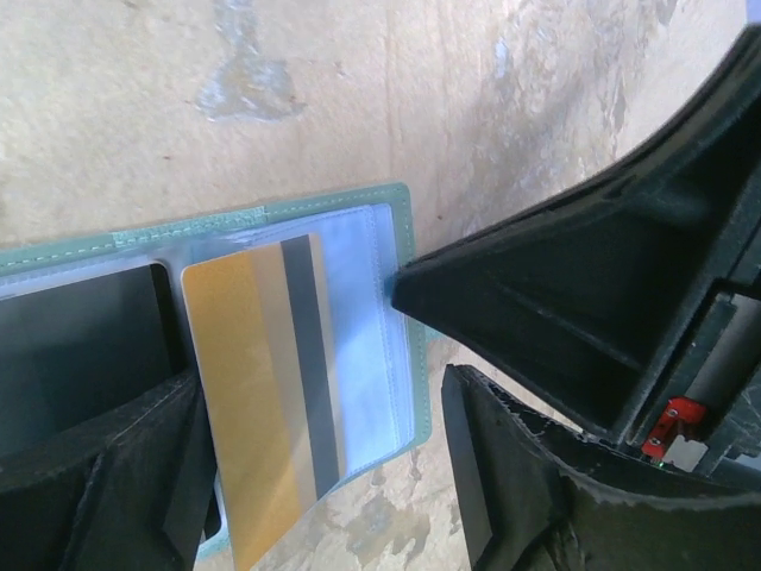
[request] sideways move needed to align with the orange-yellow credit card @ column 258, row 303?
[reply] About 2.1 cm to the left, I think.
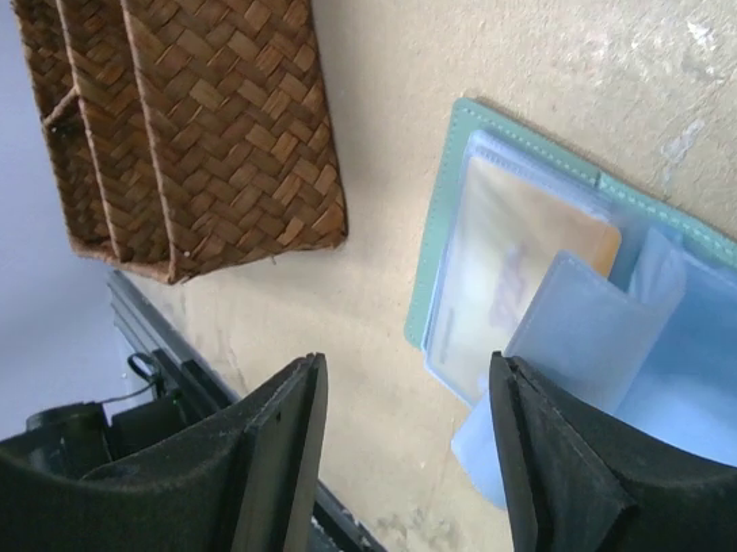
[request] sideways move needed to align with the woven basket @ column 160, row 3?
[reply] About 9.1 cm to the left, I think.
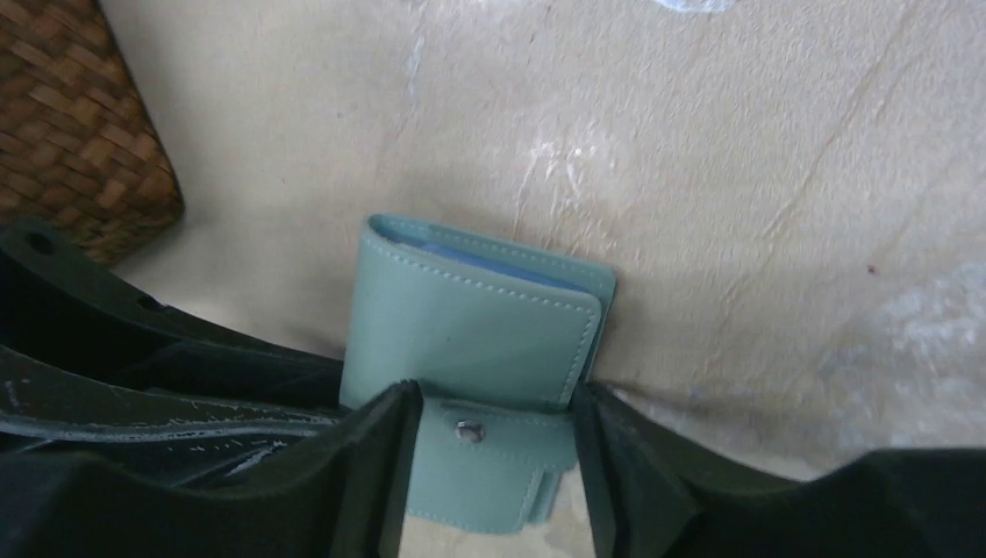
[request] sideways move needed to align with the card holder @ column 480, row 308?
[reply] About 0.3 cm to the left, I think.
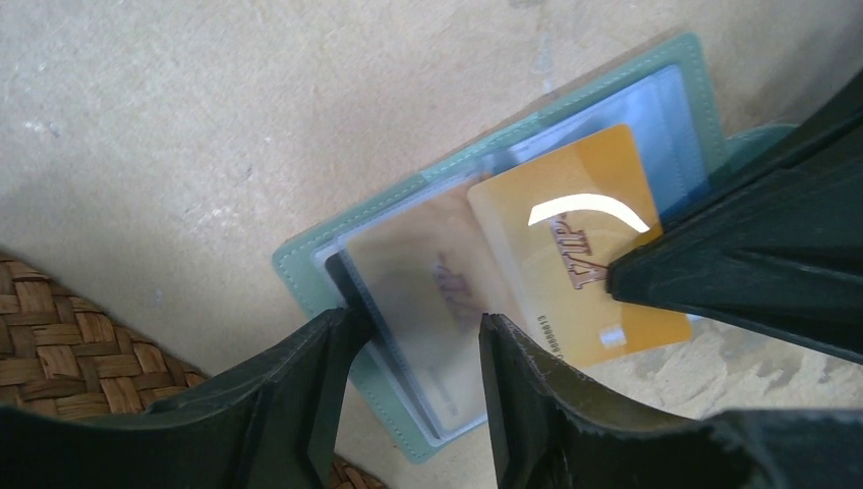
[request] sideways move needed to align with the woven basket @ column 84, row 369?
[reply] About 9.1 cm to the left, I think.
